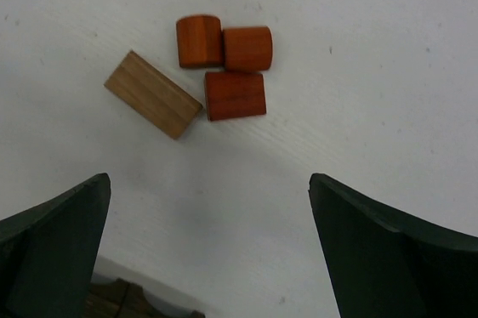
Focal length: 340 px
Q1. Give your best guess for how wide the light wood block located at column 152, row 93 is. Use inches. Return JSON.
A1. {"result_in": 1.1}

Q2. What is the maximum extent of the light wood block located at column 152, row 93 (inches)? Return JSON.
A2. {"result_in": 2.3}

Q3. distance camera the light wood block located at column 152, row 93
Use inches. Return JSON.
A3. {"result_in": 8.4}

